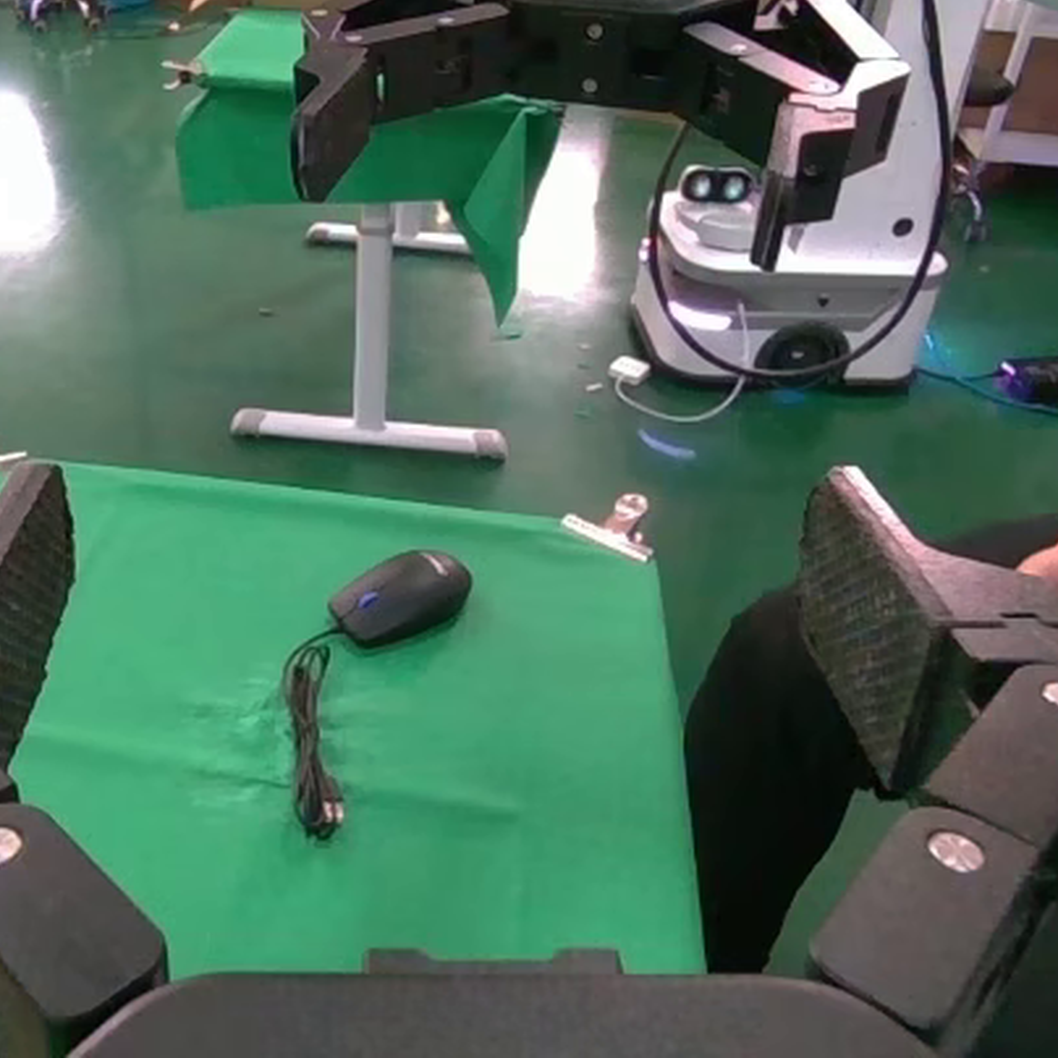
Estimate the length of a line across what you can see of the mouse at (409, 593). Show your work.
Real size ≈ 11.0 cm
Opposite edges: (338, 629), (465, 566)
Size in pixels = sqrt((465 - 338)^2 + (629 - 566)^2) = 142 px
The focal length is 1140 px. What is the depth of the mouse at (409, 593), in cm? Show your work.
Depth = focal length * real size / size in pixels = 1140 * 11.0 / 142 = 88.3 cm
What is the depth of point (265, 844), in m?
0.687
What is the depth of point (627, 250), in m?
3.414
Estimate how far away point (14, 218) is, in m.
3.380
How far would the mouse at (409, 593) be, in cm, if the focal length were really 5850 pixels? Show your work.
Depth = focal length * real size / size in pixels = 5850 * 11.0 / 142 = 453.2 cm
